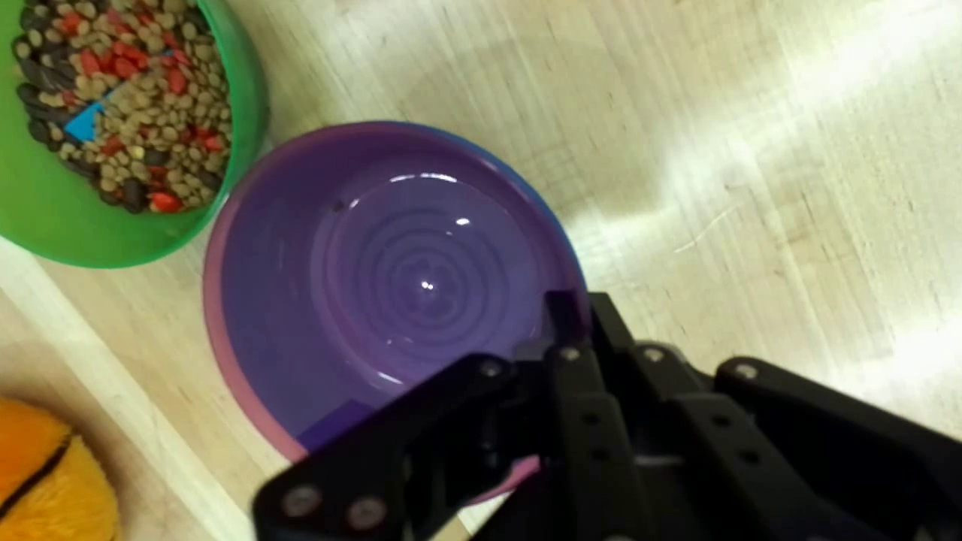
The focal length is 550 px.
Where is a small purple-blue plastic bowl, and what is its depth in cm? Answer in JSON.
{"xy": [406, 263], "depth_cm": 19.3}
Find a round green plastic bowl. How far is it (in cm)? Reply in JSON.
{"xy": [90, 233], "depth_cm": 21.2}
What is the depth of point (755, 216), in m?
0.215
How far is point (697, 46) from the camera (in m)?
0.197
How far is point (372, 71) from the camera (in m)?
0.212
